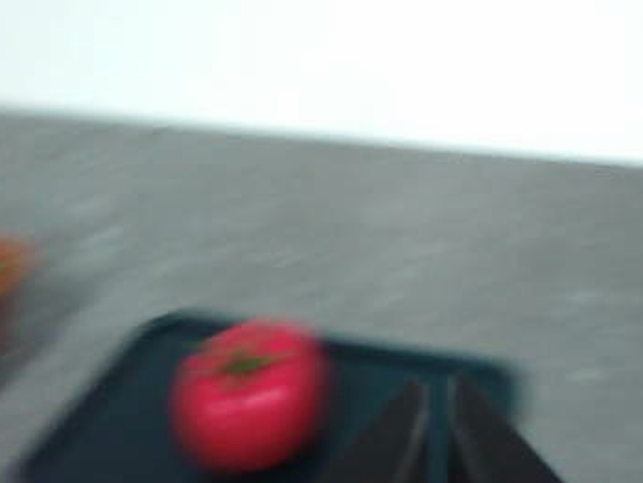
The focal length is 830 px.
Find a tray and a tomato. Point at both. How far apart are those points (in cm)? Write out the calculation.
Tray: pixel (113, 467), depth ≈ 47.6 cm
Tomato: pixel (247, 393), depth ≈ 43.6 cm
Gap across the image ≈ 9.9 cm
Depth gap = 47.6 - 43.6 = 4.0 cm
Distance = √(gap across the image² + depth gap²) = √(9.9² + 4.0²) = 10.7 cm
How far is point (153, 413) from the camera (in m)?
0.512
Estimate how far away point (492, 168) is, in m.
0.751
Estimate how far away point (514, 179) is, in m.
0.734
